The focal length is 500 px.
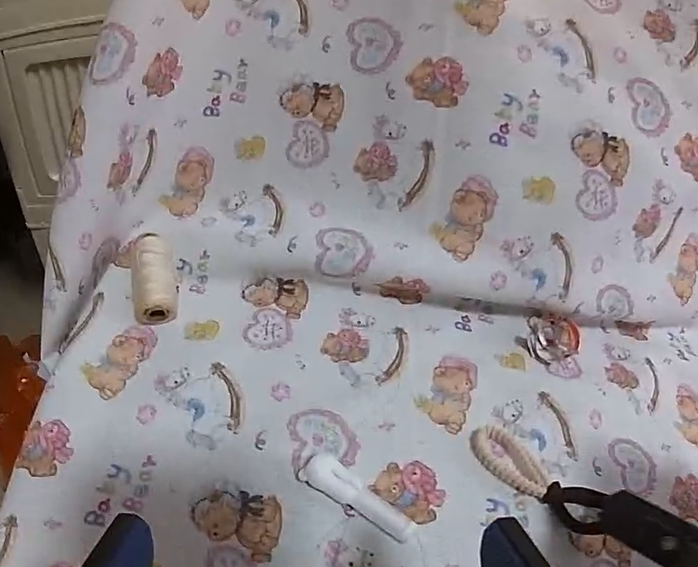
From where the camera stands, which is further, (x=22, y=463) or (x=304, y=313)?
(x=304, y=313)

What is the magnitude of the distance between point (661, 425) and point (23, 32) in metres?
0.599

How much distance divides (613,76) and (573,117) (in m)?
0.042

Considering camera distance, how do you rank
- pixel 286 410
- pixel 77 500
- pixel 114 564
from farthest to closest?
pixel 286 410 → pixel 77 500 → pixel 114 564

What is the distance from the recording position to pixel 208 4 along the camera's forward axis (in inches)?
9.93

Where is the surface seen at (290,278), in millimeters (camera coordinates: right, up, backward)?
(-32, 3, -279)

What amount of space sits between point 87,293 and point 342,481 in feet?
0.584

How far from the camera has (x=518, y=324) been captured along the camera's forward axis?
285mm

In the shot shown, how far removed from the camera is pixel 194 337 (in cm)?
24.7

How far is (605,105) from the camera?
24.8cm

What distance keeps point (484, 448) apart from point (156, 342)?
0.565 ft

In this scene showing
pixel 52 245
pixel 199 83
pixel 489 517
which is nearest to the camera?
pixel 489 517

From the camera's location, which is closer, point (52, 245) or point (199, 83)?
point (52, 245)

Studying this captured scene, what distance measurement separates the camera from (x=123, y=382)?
0.220 m

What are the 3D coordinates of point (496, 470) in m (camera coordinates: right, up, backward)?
(0.069, -0.083, -0.211)

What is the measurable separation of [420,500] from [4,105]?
533 mm

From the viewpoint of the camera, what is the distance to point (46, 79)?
15.79 inches

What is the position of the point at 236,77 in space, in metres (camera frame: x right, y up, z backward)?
(-0.064, 0.126, -0.277)

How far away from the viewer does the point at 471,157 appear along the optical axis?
0.263 meters

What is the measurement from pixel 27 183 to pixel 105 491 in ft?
1.504

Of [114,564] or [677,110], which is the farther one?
[677,110]

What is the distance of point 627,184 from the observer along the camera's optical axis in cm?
25.5

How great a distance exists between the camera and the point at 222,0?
256 mm
